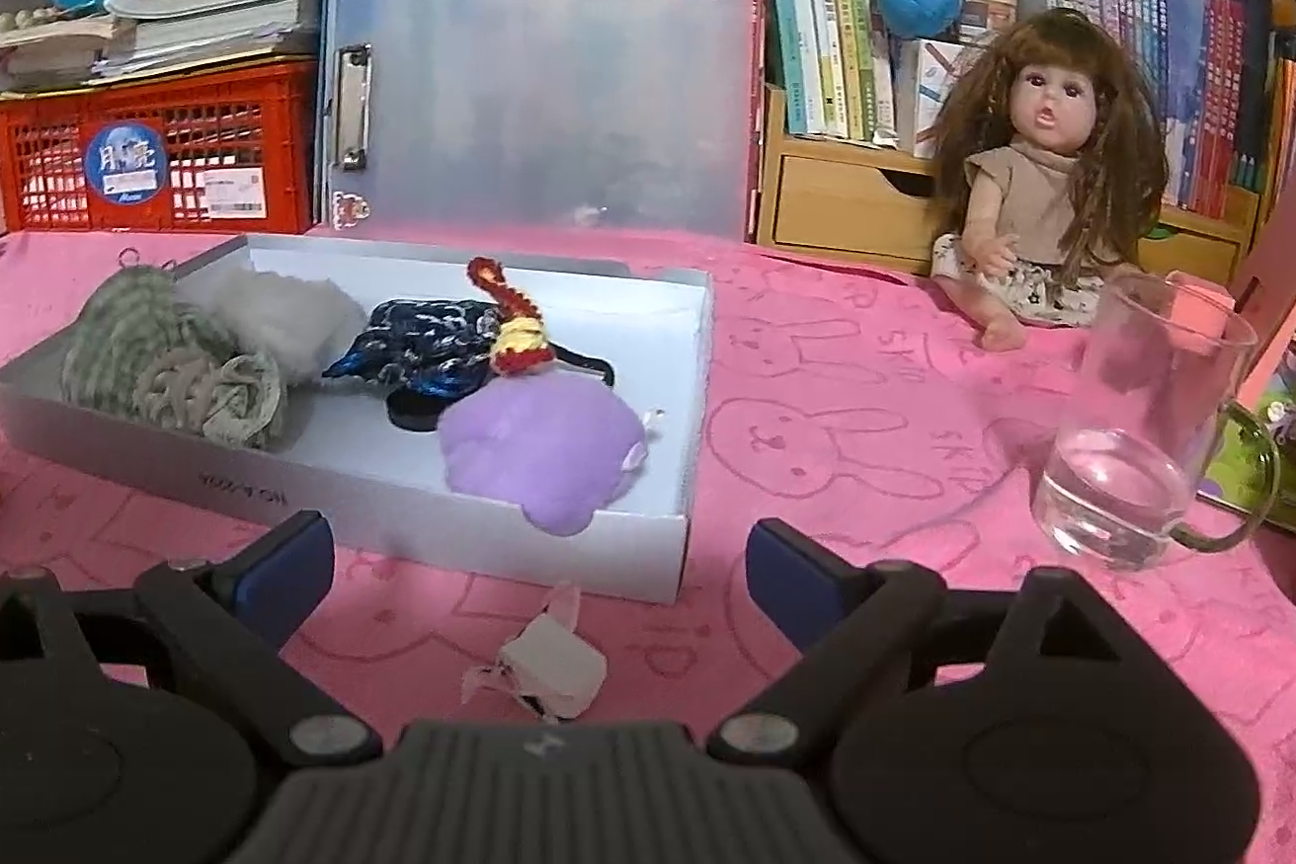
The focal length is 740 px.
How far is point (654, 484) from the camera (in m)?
0.272
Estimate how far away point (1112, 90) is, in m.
0.375
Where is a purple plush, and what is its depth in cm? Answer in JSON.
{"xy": [552, 441], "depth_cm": 24.1}
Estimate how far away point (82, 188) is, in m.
0.605
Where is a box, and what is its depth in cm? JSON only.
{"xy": [376, 482], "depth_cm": 21.8}
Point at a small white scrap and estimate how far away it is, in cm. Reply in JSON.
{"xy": [546, 665], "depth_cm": 17.5}
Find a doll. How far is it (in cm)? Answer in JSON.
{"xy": [1051, 174], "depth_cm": 41.8}
